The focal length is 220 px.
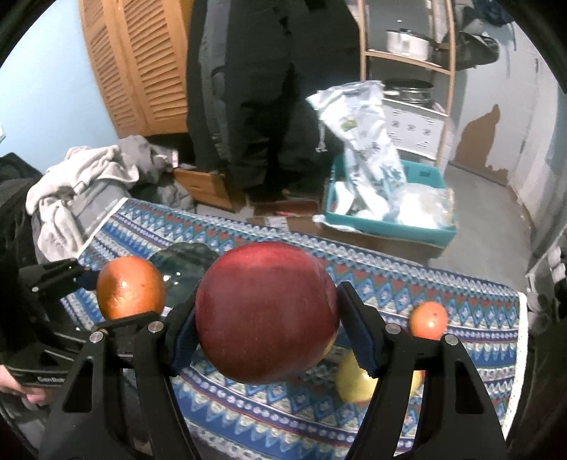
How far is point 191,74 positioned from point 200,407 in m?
0.78

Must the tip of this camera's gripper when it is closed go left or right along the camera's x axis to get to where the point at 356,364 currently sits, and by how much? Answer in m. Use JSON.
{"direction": "right", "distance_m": 0.102}

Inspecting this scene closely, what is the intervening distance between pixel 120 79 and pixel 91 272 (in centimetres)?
102.5

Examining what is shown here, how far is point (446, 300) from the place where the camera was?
287mm

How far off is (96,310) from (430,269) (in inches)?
27.88

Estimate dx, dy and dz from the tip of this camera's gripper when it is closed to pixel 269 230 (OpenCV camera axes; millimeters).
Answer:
(-11, -33, 308)

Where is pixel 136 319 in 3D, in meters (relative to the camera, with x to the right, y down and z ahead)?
(-0.092, 0.060, 0.116)

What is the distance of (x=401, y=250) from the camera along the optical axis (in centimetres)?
47.9

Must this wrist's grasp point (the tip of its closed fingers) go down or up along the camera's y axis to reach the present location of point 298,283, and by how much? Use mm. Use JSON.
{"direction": "up", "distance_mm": 17}

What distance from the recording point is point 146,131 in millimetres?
836

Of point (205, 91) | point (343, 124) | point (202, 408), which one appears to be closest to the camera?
point (202, 408)

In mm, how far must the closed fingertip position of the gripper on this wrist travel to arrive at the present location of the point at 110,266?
128

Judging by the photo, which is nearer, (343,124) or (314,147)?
(343,124)

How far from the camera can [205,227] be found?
0.47 m

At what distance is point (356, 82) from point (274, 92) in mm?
200

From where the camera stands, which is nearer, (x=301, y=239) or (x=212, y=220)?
(x=301, y=239)

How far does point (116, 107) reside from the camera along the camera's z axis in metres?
0.78

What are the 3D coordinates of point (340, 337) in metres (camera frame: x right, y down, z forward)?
(0.103, 0.168, 0.300)

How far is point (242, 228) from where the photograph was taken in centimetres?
45.2

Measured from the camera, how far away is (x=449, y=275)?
0.30m

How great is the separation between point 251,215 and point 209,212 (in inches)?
8.54

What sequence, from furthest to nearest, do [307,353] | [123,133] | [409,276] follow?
[123,133] → [409,276] → [307,353]

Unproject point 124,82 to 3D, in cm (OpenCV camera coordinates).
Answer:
(-67.3, -65.6, 63.9)

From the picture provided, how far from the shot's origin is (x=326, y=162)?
588mm

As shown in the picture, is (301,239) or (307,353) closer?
(307,353)

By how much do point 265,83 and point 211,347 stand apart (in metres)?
0.53

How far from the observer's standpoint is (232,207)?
0.98 m
